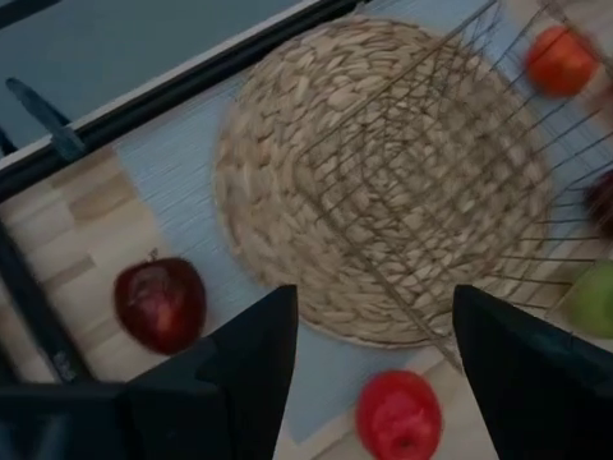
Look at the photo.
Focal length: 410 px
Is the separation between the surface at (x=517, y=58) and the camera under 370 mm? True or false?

false

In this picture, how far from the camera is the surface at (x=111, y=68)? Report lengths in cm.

134.6

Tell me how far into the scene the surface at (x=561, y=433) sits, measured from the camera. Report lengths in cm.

6.0

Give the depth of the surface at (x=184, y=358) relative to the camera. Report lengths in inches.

2.7

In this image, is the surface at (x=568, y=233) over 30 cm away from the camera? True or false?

true

